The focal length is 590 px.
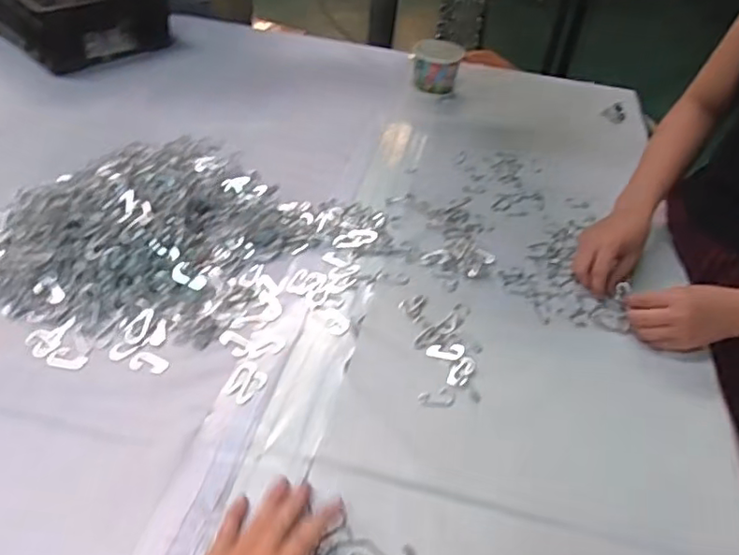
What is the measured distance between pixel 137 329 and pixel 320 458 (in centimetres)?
24.7

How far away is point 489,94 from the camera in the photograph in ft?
3.668

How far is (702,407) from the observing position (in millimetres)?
614

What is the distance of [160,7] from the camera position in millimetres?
1149

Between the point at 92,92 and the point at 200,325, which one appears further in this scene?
the point at 92,92

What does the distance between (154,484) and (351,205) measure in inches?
17.79

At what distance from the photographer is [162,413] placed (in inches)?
22.23

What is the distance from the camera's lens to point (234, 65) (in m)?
1.213

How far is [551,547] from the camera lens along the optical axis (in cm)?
50.6

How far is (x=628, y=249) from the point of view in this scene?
2.357 feet

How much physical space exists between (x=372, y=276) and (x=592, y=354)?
266mm

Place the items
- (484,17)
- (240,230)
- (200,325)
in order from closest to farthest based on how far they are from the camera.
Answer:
1. (200,325)
2. (240,230)
3. (484,17)

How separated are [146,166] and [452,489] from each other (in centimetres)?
50.8

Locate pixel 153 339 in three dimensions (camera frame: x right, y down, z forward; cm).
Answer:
(-22.8, 6.5, 62.7)

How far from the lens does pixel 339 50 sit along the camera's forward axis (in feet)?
4.173

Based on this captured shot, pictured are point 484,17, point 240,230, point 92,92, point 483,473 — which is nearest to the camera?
point 483,473

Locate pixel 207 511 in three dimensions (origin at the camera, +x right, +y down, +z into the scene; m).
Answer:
(-0.135, 0.194, 0.498)

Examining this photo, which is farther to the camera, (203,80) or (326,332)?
(203,80)

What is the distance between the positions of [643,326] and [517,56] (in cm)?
183.5

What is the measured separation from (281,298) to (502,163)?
46.1cm

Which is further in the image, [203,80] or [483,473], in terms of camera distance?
[203,80]

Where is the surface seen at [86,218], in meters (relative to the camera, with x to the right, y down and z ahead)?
(-0.317, -0.066, 0.661)

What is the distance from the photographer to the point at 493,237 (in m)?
0.808
